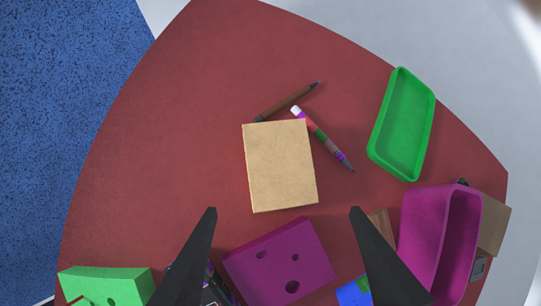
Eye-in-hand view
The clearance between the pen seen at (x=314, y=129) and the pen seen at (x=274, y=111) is 0.005 meters.
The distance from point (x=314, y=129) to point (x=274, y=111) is 0.054 meters.
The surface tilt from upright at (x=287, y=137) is 90°.
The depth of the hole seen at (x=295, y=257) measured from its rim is 0.005 meters.
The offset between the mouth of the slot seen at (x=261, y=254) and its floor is 0.003 meters.
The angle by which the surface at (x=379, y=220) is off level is 0°.
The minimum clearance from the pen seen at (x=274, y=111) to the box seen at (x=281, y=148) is 0.007 meters.
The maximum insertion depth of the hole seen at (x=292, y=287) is 0.012 meters.
